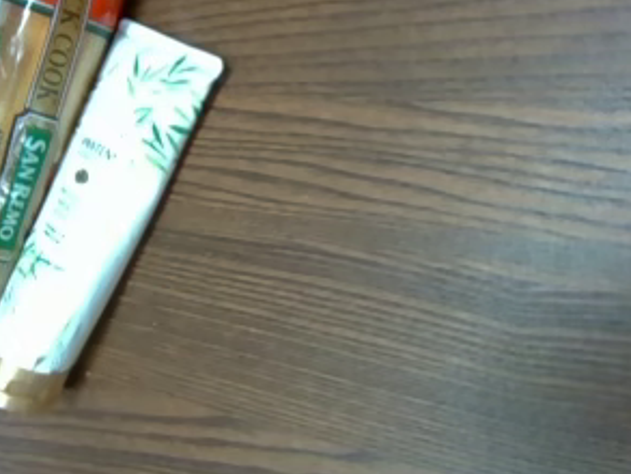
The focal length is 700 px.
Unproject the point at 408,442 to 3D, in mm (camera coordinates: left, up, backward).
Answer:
(-42, -94, -319)

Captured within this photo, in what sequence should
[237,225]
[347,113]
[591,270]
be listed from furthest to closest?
[237,225] → [347,113] → [591,270]

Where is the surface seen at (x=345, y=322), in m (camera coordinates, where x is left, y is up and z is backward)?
(-0.014, -0.041, -0.332)

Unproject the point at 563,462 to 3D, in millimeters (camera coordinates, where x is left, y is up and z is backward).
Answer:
(-104, -94, -291)

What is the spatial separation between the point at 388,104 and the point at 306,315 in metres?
0.107

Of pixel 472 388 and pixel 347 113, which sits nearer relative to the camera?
pixel 472 388

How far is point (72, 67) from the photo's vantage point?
14.11 inches

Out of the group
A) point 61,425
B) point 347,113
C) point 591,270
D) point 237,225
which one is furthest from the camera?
point 61,425

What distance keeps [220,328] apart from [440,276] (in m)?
0.119

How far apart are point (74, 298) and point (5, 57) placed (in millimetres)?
124

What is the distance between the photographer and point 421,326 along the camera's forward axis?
0.317 m

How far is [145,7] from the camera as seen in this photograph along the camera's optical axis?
15.08 inches

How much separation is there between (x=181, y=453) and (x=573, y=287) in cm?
21.7

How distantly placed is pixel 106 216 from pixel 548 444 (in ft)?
0.777

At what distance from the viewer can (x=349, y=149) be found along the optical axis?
33.3cm

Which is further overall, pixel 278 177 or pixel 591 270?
pixel 278 177

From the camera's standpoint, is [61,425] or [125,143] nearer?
[125,143]

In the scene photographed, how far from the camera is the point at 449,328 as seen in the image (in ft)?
1.023

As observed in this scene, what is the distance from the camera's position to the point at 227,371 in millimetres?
358

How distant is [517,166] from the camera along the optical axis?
0.301 meters

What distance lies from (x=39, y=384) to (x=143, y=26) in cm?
19.7

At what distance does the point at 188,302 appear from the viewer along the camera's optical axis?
0.369 m

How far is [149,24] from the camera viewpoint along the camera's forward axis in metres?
0.382
